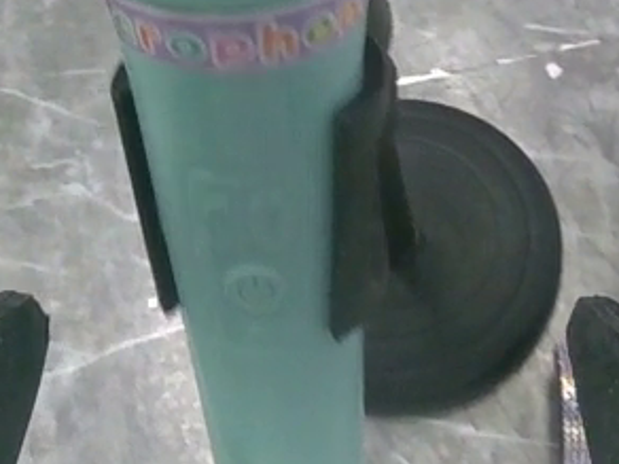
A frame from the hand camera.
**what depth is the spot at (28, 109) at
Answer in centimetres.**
38.6

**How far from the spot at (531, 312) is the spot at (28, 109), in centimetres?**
22.1

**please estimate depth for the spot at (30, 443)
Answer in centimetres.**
33.4

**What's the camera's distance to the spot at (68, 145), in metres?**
0.376

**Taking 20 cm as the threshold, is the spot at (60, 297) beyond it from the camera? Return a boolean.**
true

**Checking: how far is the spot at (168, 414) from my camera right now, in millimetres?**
328

